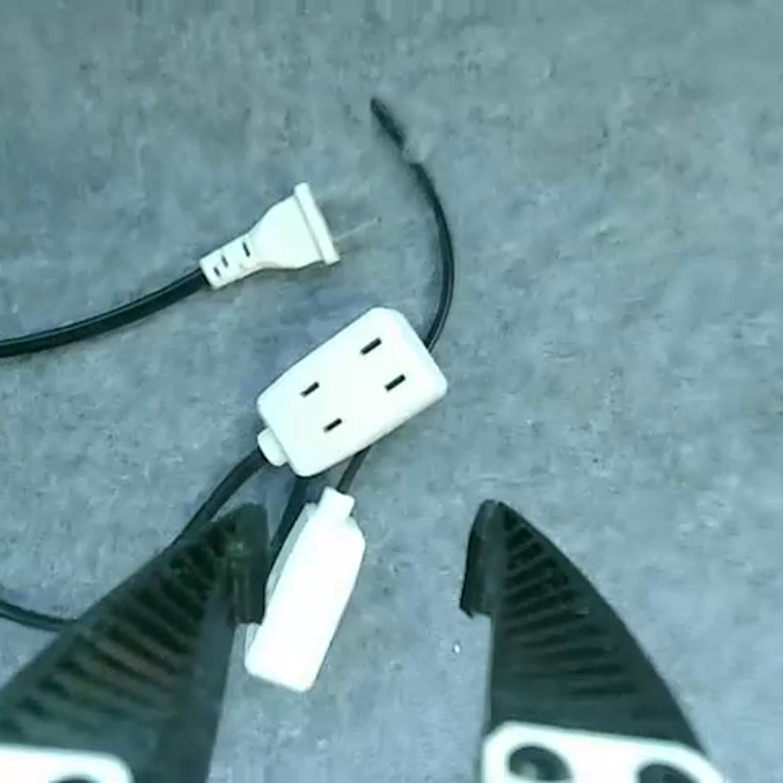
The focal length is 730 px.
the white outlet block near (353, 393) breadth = 3 cm
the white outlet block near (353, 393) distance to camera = 20 cm
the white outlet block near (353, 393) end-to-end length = 5 cm
